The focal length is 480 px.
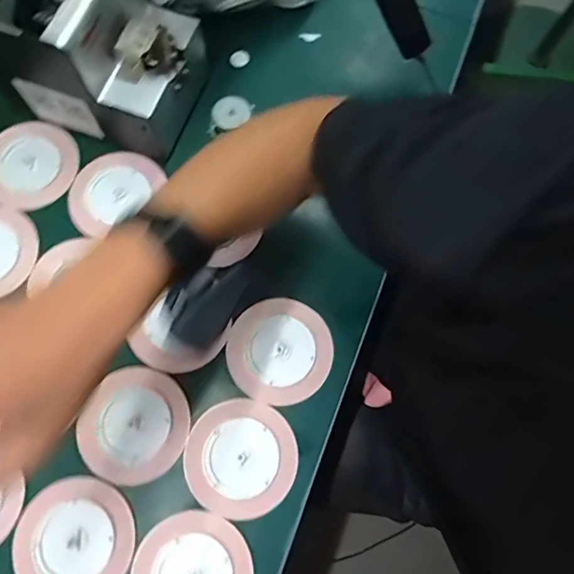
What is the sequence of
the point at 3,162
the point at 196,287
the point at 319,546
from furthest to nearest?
the point at 319,546 > the point at 3,162 > the point at 196,287

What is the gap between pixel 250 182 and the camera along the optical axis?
0.35 meters

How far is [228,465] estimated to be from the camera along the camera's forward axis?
437 millimetres

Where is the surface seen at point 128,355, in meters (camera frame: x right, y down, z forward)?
(-0.152, 0.065, 0.462)

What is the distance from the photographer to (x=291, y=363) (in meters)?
0.46

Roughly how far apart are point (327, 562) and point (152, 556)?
0.62 m

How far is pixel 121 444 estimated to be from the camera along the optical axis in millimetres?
441

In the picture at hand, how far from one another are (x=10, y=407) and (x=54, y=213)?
1.049 ft

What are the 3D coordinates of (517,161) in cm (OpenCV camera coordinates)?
(11.3, -6.2, 23.6)

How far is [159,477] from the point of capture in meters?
0.44

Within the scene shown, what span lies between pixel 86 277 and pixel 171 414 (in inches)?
8.74

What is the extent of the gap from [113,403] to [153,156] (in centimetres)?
25.7

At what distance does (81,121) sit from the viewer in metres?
0.50

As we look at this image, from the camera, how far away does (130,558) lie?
416 mm

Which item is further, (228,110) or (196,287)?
(228,110)

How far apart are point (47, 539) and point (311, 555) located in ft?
2.13

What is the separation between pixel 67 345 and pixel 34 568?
28.0 cm

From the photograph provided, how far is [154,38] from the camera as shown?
0.45 m

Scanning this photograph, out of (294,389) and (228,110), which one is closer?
(294,389)

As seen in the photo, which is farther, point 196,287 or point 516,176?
point 196,287

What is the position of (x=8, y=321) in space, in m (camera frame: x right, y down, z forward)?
(-0.140, 0.017, 0.241)

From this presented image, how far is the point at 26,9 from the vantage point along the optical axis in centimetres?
45.7

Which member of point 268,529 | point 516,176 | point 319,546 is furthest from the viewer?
point 319,546
